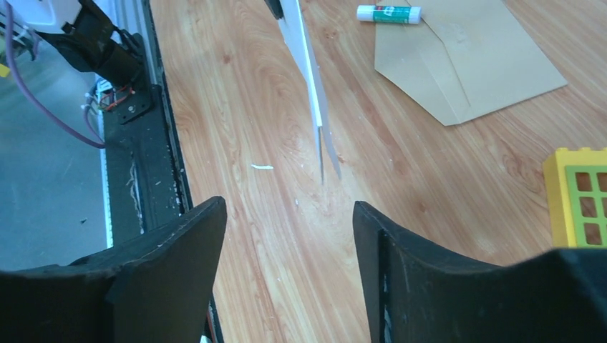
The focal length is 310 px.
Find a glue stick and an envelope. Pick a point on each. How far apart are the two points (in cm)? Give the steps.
Glue stick: at (399, 14), depth ≈ 39.4 cm
Envelope: at (464, 61), depth ≈ 35.9 cm
Offset in the image plane ≈ 9.8 cm
Depth offset = 39.4 − 35.9 = 3.5 cm
Distance = √(offset in the image plane² + depth offset²) = √(9.8² + 3.5²) = 10.4 cm
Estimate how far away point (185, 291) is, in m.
0.100
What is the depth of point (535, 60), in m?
0.334
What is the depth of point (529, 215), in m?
0.288
